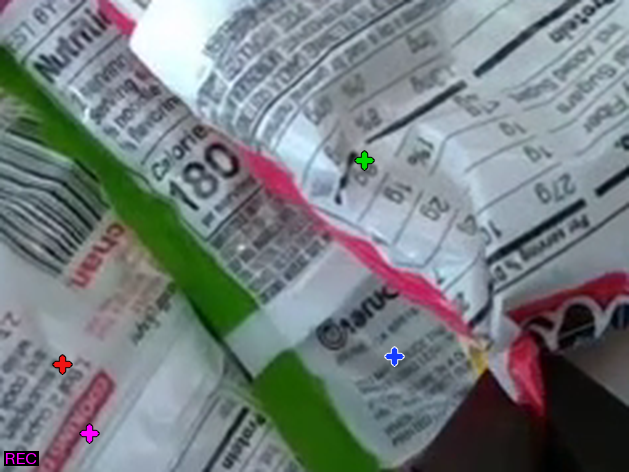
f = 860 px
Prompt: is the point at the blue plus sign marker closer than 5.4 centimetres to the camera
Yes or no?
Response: no

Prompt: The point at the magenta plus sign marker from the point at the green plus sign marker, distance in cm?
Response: 5.5 centimetres

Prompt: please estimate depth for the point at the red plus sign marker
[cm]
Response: 12.4 centimetres

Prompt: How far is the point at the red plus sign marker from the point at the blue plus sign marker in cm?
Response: 4.6 centimetres

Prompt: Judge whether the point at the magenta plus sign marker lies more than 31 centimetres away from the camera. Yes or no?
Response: no

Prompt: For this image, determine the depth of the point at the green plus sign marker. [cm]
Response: 10.4 centimetres

